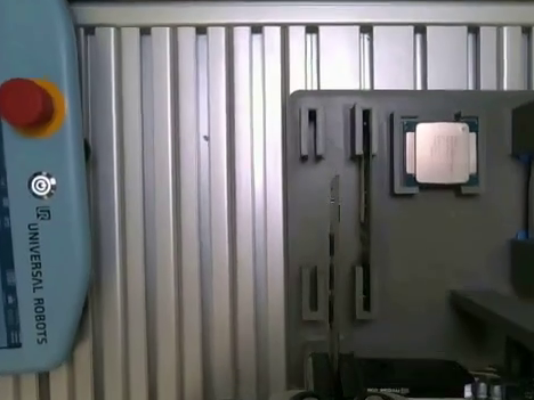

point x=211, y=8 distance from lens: 33.6 cm
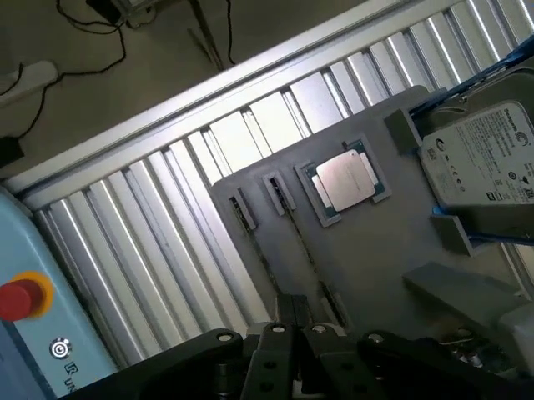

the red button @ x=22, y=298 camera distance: 23.8 cm
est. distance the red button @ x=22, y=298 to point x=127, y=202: 10.5 cm
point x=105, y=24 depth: 115.4 cm
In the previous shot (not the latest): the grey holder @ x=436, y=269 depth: 31.3 cm
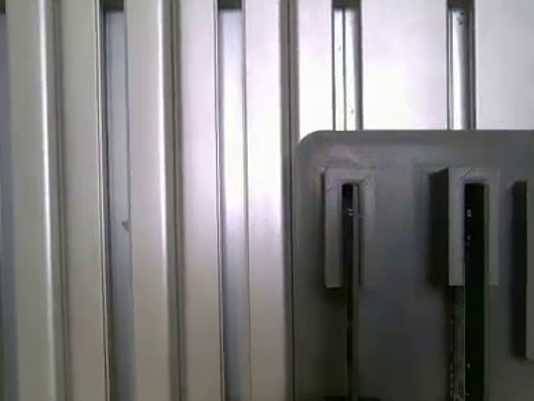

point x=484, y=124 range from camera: 18.5 cm
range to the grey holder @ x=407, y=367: 17.4 cm
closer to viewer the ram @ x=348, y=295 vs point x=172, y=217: the ram @ x=348, y=295
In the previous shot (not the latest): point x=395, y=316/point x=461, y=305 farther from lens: point x=395, y=316
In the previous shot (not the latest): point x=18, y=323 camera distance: 25.7 cm
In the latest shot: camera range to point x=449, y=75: 18.9 cm
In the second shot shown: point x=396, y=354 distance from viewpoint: 9.3 cm
